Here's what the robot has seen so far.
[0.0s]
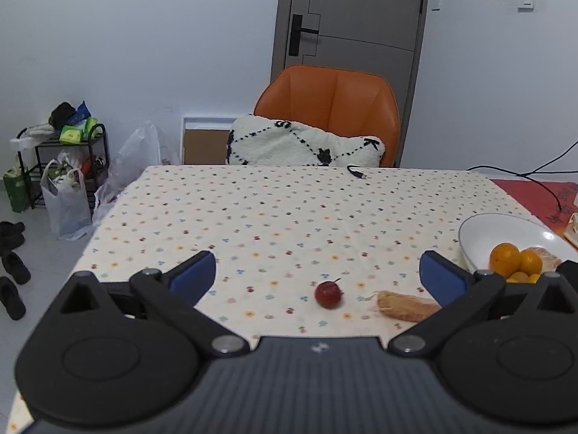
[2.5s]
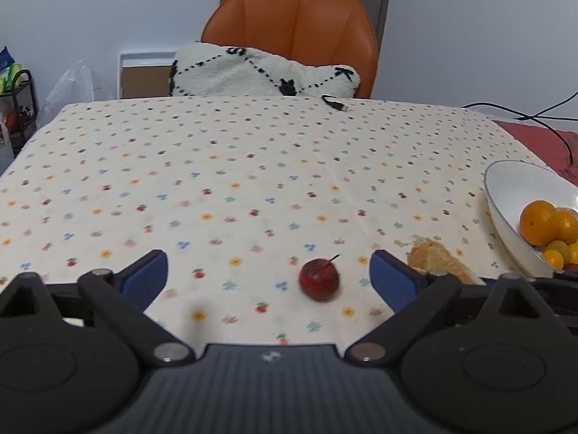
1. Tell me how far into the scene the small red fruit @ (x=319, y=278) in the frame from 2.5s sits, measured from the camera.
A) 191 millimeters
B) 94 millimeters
A) 191 millimeters
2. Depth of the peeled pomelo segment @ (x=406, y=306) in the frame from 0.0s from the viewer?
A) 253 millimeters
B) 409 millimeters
A) 253 millimeters
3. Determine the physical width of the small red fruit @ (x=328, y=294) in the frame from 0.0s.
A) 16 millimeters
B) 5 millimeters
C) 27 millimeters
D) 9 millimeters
C) 27 millimeters
